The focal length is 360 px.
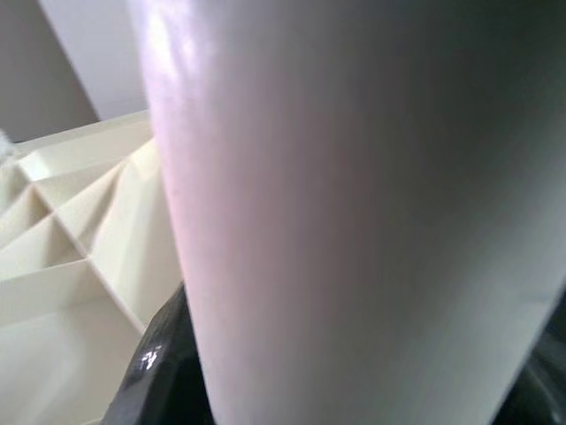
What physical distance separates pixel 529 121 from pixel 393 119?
16 mm

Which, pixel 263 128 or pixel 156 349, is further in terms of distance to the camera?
pixel 156 349

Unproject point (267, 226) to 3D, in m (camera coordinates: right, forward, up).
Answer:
(-0.002, 0.048, -0.003)

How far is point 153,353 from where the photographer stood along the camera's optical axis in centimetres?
6.2

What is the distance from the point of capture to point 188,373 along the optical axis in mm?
63

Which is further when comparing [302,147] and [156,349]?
[156,349]

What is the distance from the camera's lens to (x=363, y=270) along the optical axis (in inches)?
1.91

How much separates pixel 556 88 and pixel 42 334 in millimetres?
256

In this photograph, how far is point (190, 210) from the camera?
0.174 ft

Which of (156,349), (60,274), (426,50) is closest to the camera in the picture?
(426,50)

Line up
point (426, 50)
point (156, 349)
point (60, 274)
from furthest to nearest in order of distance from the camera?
point (60, 274) > point (156, 349) > point (426, 50)

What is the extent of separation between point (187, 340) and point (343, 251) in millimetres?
35

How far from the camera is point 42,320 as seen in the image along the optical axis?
0.22 m

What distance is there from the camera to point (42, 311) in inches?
8.77

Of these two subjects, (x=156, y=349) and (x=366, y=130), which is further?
(x=156, y=349)

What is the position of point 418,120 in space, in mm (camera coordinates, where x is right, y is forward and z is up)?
(16, 41, 10)

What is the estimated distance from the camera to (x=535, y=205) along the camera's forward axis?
0.05 metres

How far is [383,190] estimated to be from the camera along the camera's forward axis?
4.4cm

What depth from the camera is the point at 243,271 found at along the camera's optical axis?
52 millimetres

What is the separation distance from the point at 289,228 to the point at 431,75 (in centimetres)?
2.5

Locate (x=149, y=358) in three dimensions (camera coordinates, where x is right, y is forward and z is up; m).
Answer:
(-0.023, 0.062, -0.027)

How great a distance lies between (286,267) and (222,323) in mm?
17

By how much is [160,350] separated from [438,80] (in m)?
0.06
